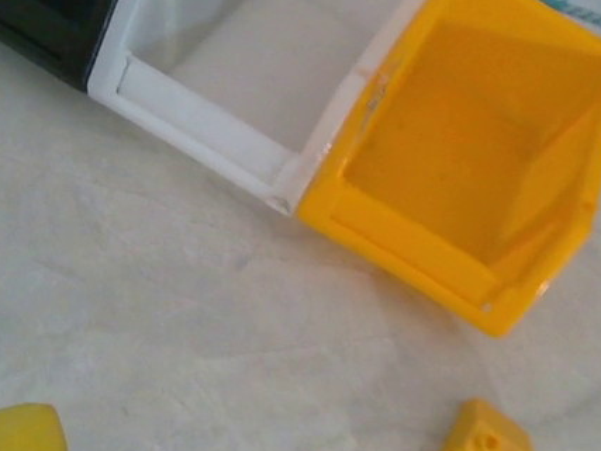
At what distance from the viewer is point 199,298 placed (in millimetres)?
274

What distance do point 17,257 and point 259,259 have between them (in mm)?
114

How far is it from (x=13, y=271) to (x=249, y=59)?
181 millimetres

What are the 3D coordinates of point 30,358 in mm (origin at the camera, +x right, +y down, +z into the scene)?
(-117, 58, 247)

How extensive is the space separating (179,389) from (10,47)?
195mm

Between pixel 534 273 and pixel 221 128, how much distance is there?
0.537 feet

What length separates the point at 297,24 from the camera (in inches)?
14.44

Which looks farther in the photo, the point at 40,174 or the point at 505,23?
the point at 505,23

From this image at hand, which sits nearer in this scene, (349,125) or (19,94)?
(349,125)

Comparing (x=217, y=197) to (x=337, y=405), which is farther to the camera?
(x=217, y=197)

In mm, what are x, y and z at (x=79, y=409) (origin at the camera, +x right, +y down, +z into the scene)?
(-94, 79, 242)

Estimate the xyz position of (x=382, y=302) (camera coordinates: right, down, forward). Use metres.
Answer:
(0.044, 0.041, 0.292)

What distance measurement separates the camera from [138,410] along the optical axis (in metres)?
0.246

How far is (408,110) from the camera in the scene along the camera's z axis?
353 mm

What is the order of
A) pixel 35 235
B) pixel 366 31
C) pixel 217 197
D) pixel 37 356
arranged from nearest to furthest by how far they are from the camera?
pixel 37 356 → pixel 35 235 → pixel 217 197 → pixel 366 31

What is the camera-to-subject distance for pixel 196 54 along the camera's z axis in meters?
0.343

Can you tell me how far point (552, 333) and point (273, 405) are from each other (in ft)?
0.535

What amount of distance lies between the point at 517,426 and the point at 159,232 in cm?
20.1

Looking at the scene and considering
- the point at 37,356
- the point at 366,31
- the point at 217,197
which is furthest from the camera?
the point at 366,31

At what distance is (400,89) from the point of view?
1.177 feet

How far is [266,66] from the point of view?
13.63 inches

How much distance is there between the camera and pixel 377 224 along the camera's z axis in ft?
0.869

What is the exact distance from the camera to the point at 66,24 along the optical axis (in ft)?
0.903
